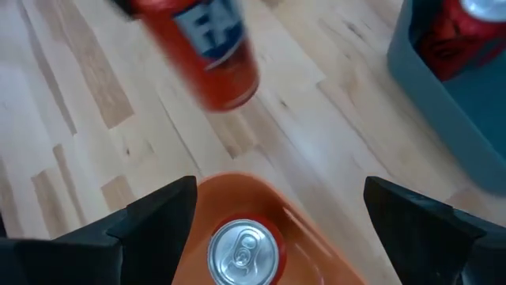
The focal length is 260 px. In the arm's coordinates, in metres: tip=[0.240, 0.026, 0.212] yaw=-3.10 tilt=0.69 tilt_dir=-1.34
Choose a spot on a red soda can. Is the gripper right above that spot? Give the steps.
Red soda can: pixel (462, 43)
Where the gripper would land: (291, 208)
Gap right in the image ≈ 0.175 m
Gap up in the image ≈ 0.158 m
Image right, in the arm's axes = (cos(yaw), sin(yaw)) = (cos(-3.10), sin(-3.10)) = (-0.999, -0.042)
Image up, in the arm's axes = (-sin(yaw), cos(yaw)) = (0.042, -0.999)
Move = gap right × image right + gap up × image up = 0.175 × (-0.999, -0.042) + 0.158 × (0.042, -0.999) = (-0.168, -0.165) m
New position = tip + move = (0.240, 0.026) + (-0.168, -0.165) = (0.072, -0.139) m
Distance to move = √((-0.168)² + (-0.165)²) = 0.235 m
Lined up (within 0.02 m)? 0.235 ≥ 0.02, so no
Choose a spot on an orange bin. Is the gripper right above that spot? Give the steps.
Orange bin: pixel (234, 193)
Where the gripper would land: (291, 208)
Gap right in the image ≈ -0.056 m
Gap up in the image ≈ 0.017 m
Image right, in the arm's axes = (cos(yaw), sin(yaw)) = (cos(-3.10), sin(-3.10)) = (-0.999, -0.042)
Image up, in the arm's axes = (-sin(yaw), cos(yaw)) = (0.042, -0.999)
Move = gap right × image right + gap up × image up = -0.056 × (-0.999, -0.042) + 0.017 × (0.042, -0.999) = (0.057, -0.015) m
New position = tip + move = (0.240, 0.026) + (0.057, -0.015) = (0.297, 0.011) m
Distance to move = √(0.057² + (-0.015)²) = 0.059 m
Lined up (within 0.02 m)? 0.059 ≥ 0.02, so no
